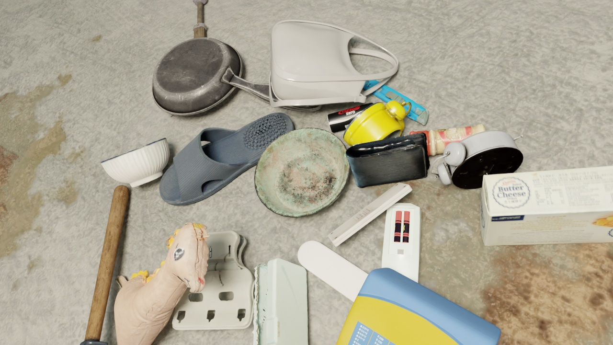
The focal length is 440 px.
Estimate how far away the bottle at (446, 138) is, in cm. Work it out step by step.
Edges: (409, 133), (484, 126)
Real span ~ 11.3 cm
Apparent span = sqrt((484 - 409)**2 + (133 - 126)**2) = 75 px
Depth = focal length * real span / apparent span = 440 * 11.3 / 75 = 66.3 cm
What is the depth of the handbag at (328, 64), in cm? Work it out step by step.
Edges: (270, 63), (399, 63)
Real span ~ 21.9 cm
Apparent span = 399 - 270 = 129 px
Depth = focal length * real span / apparent span = 440 * 21.9 / 129 = 74.7 cm
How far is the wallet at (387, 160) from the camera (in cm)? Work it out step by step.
Edges: (350, 168), (428, 155)
Real span ~ 11.5 cm
Apparent span = sqrt((428 - 350)**2 + (168 - 155)**2) = 79 px
Depth = focal length * real span / apparent span = 440 * 11.5 / 79 = 64.1 cm
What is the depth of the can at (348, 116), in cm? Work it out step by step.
Edges: (327, 117), (373, 104)
Real span ~ 7.9 cm
Apparent span = sqrt((373 - 327)**2 + (117 - 104)**2) = 48 px
Depth = focal length * real span / apparent span = 440 * 7.9 / 48 = 72.4 cm
